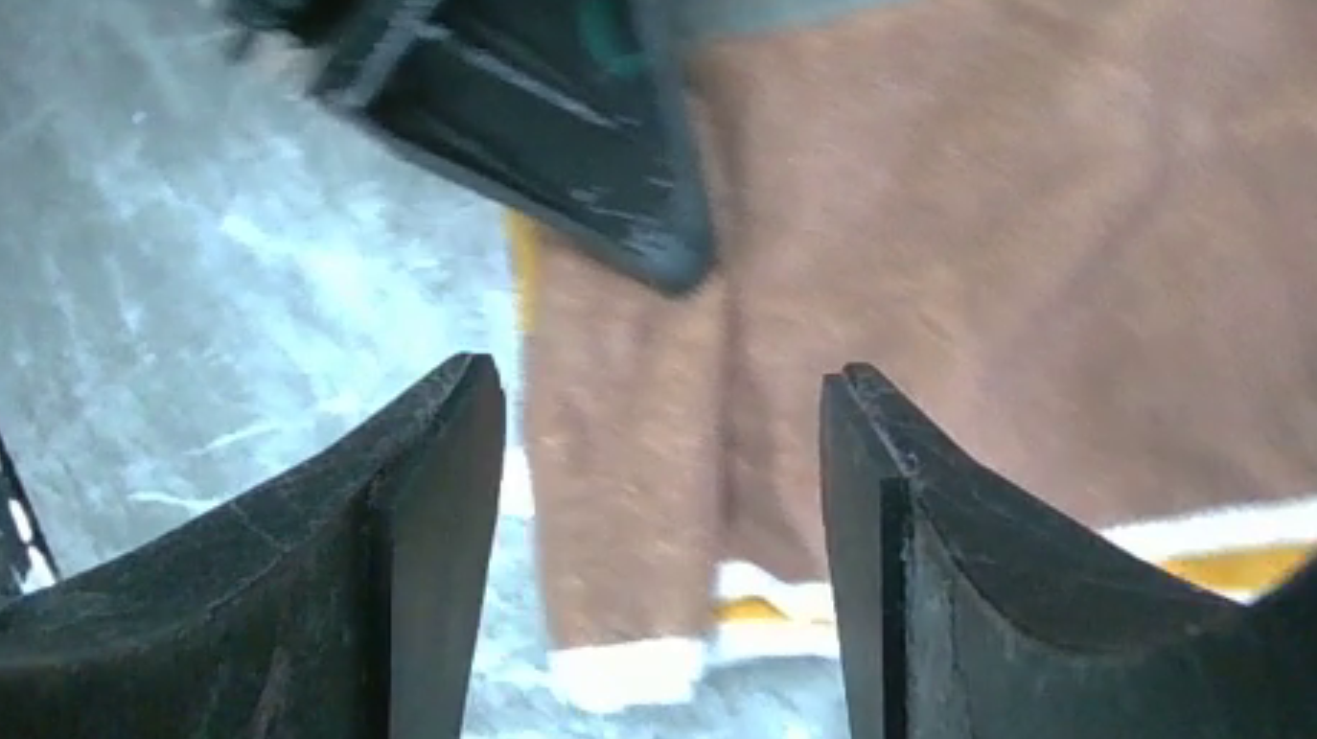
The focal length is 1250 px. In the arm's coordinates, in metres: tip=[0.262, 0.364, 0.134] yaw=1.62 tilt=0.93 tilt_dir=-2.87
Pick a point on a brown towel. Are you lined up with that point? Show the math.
Brown towel: pixel (1154, 194)
Where the gripper would land if lowered vertically: (848, 335)
Error right in the image ≈ 0.061 m
Error up in the image ≈ 0.028 m
Image right, in the arm's axes = (cos(yaw), sin(yaw)) = (cos(1.62), sin(1.62)) = (-0.049, 0.999)
Image up, in the arm's axes = (-sin(yaw), cos(yaw)) = (-0.999, -0.049)
Move = error right × image right + error up × image up = 0.061 × (-0.049, 0.999) + 0.028 × (-0.999, -0.049) = (-0.031, 0.060) m
Target = tip + move = (0.262, 0.364) + (-0.031, 0.060) = (0.231, 0.424) m
Length of the move = √((-0.031)² + 0.060²) = 0.068 m
Lined up (within 0.02 m)? 0.068 ≥ 0.02, so no
